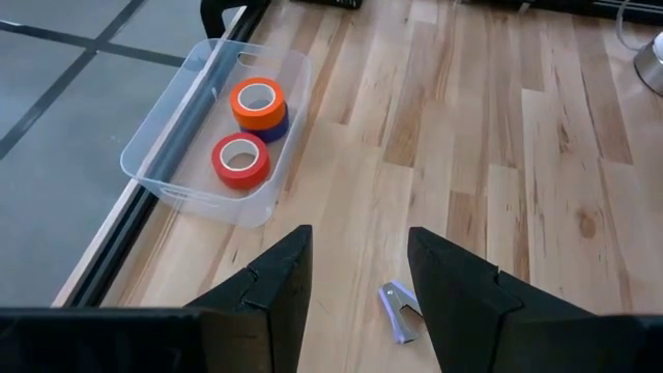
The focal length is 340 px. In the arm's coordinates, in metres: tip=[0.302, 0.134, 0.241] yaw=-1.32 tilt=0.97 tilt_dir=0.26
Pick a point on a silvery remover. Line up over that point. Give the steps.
Silvery remover: at (402, 310)
Where the gripper would land: (349, 363)
Gap right in the image ~ 0.051 m
Gap up in the image ~ 0.044 m
Image right, in the arm's axes = (cos(yaw), sin(yaw)) = (cos(-1.32), sin(-1.32)) = (0.248, -0.969)
Image up, in the arm's axes = (-sin(yaw), cos(yaw)) = (0.969, 0.248)
Move = gap right * image right + gap up * image up = 0.051 * (0.248, -0.969) + 0.044 * (0.969, 0.248) = (0.055, -0.039) m
New position = tip + move = (0.302, 0.134) + (0.055, -0.039) = (0.357, 0.095) m
Length of the move = sqrt(0.055**2 + (-0.039)**2) = 0.067 m
Lined up to begin with (within 0.02 m)? 0.067 >= 0.02, so no
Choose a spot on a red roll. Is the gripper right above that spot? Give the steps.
Red roll: at (240, 161)
Where the gripper would land: (349, 363)
Gap right in the image ~ -0.124 m
Gap up in the image ~ 0.210 m
Image right, in the arm's axes = (cos(yaw), sin(yaw)) = (cos(-1.32), sin(-1.32)) = (0.248, -0.969)
Image up, in the arm's axes = (-sin(yaw), cos(yaw)) = (0.969, 0.248)
Move = gap right * image right + gap up * image up = -0.124 * (0.248, -0.969) + 0.210 * (0.969, 0.248) = (0.173, 0.172) m
New position = tip + move = (0.302, 0.134) + (0.173, 0.172) = (0.475, 0.306) m
Length of the move = sqrt(0.173**2 + 0.172**2) = 0.244 m
Lined up (within 0.02 m)? 0.244 >= 0.02, so no
